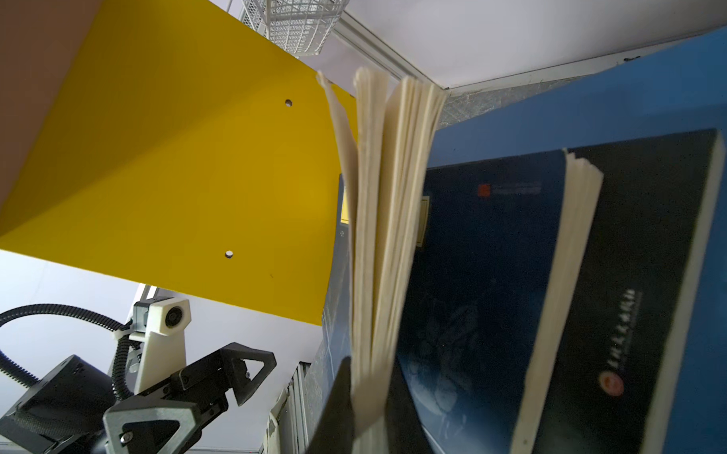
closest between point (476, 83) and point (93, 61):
Point (93, 61)
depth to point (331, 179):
25.0 cm
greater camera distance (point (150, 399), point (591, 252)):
Point (150, 399)
